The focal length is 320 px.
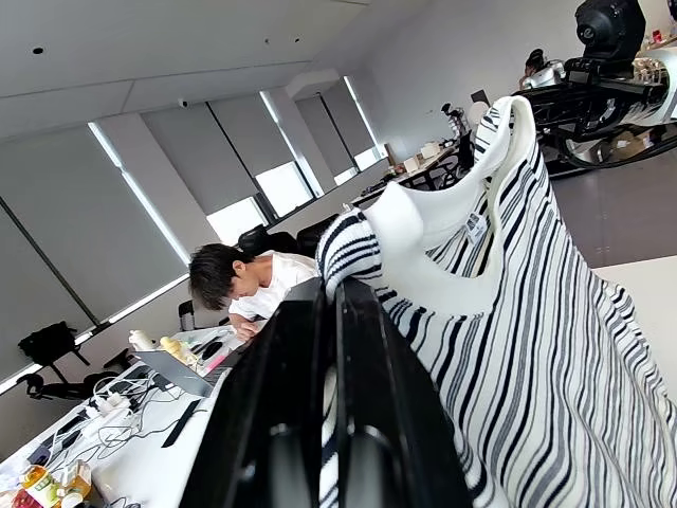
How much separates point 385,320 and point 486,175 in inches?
5.12

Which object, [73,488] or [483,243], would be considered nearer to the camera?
[483,243]

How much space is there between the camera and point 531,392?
151 millimetres

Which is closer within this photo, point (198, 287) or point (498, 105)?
point (498, 105)

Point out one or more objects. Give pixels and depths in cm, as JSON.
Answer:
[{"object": "cream collar", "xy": [444, 234], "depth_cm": 14.2}]

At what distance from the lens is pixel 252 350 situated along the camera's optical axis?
2.61 inches

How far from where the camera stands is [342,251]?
91 mm

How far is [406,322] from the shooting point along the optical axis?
117 millimetres

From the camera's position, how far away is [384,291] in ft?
0.342

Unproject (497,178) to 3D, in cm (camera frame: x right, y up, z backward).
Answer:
(8.4, 5.0, -17.2)

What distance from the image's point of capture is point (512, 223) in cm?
16.8

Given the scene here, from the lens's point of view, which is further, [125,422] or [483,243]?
[125,422]

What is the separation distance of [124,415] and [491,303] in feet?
5.033

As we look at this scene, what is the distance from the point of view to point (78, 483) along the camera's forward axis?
0.806 meters

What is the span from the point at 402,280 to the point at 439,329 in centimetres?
3.4

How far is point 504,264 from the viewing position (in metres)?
0.156

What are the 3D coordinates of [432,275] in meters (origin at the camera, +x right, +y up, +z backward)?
(0.034, -0.001, -0.121)

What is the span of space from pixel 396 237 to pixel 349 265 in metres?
0.019
